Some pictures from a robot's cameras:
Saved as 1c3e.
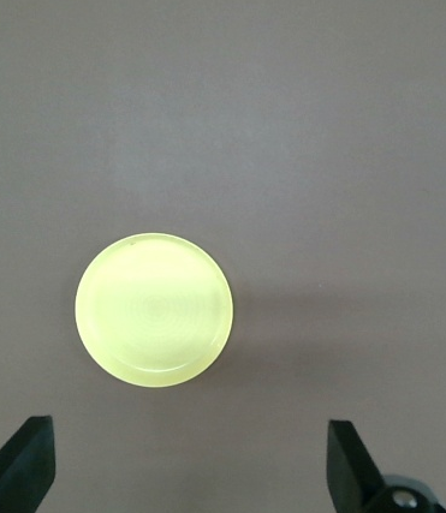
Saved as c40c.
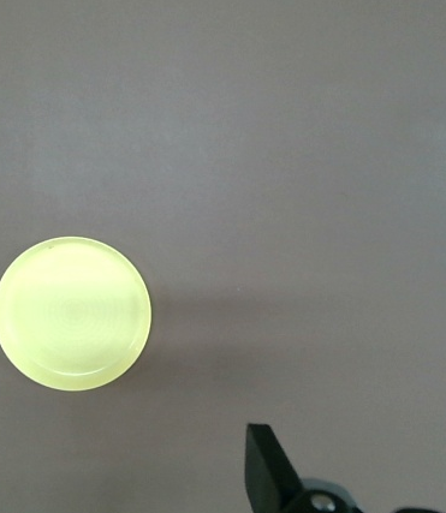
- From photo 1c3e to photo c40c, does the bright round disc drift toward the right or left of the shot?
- Left.
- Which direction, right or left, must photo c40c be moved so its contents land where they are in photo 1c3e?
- Right.
